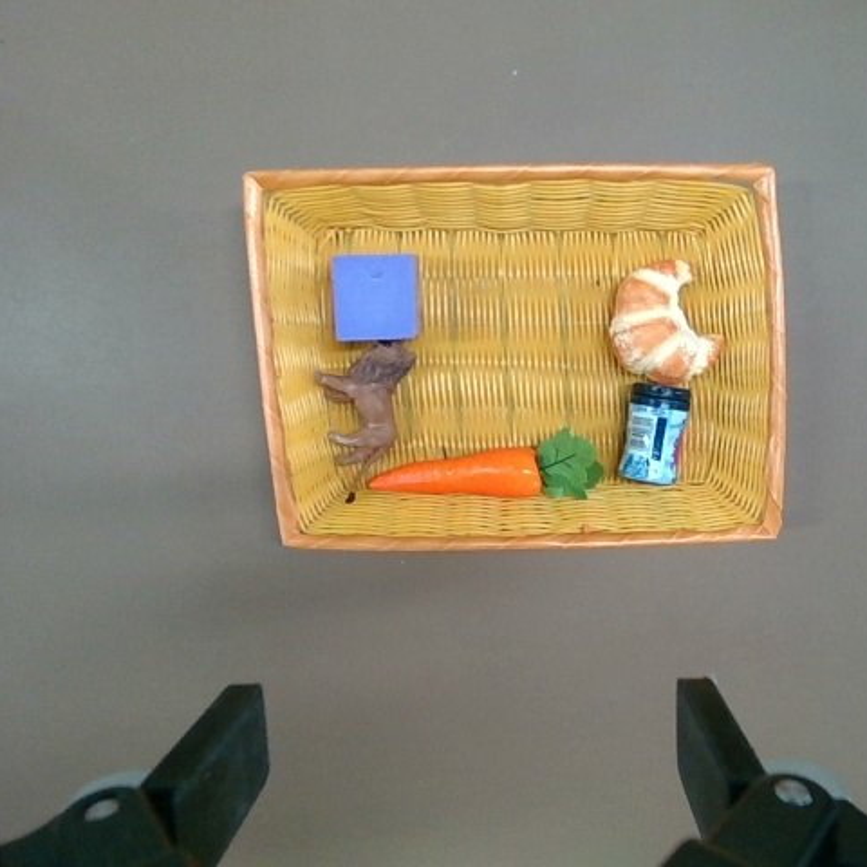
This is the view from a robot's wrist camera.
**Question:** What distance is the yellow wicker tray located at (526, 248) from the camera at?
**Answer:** It's about 57.4 cm away.

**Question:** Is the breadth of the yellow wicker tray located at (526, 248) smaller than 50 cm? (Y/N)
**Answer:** Y

